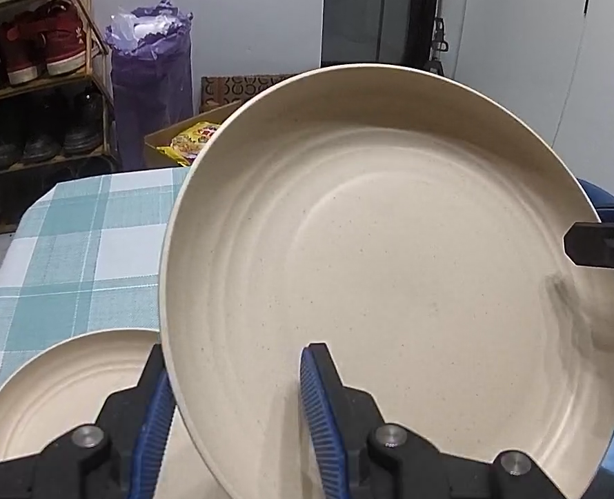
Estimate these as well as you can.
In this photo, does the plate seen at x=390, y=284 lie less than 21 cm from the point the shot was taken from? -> yes
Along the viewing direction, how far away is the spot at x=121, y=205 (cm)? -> about 42.9 cm
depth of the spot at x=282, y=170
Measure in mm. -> about 159 mm
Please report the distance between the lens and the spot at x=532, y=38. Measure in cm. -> about 139.6 cm
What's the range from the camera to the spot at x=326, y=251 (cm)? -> about 15.6 cm
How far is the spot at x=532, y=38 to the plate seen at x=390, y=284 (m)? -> about 1.763 m
